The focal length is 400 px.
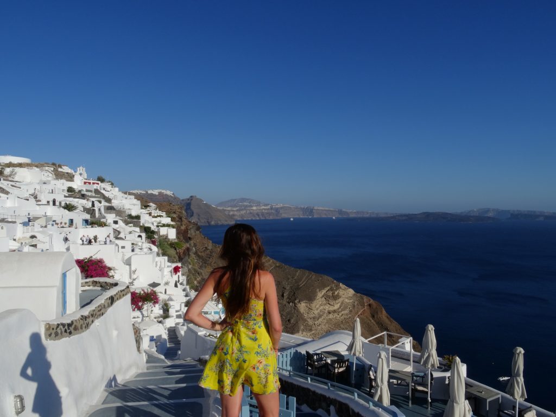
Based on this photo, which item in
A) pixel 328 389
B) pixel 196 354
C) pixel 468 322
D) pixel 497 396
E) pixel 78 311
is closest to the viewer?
pixel 78 311

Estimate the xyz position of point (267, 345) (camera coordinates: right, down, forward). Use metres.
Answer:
(-0.07, 0.91, 2.68)

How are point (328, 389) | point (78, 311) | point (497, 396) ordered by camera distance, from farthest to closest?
point (497, 396) → point (328, 389) → point (78, 311)

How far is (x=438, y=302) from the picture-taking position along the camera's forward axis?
3844 centimetres

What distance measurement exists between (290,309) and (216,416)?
83.8 feet

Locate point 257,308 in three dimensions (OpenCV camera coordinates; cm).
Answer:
(-13, 65, 261)

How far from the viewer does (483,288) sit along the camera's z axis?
146ft

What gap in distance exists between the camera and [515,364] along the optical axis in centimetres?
794

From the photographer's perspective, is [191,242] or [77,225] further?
[191,242]

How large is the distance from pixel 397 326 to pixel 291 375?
76.8 ft

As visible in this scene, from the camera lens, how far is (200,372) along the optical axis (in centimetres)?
728

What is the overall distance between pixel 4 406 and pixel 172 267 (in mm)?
20659

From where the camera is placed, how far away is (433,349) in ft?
27.5

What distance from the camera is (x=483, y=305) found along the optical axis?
37406mm

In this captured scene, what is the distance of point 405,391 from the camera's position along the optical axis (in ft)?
28.8

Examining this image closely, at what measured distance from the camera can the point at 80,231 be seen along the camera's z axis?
20.8m

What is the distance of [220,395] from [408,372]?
781 centimetres

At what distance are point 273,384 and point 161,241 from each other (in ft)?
103

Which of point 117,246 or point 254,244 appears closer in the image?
point 254,244

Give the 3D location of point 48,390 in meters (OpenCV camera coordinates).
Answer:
(-2.33, 1.84, 4.08)

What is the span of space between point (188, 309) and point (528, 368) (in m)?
27.6

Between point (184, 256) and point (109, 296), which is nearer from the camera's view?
point (109, 296)

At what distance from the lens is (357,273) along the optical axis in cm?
5375
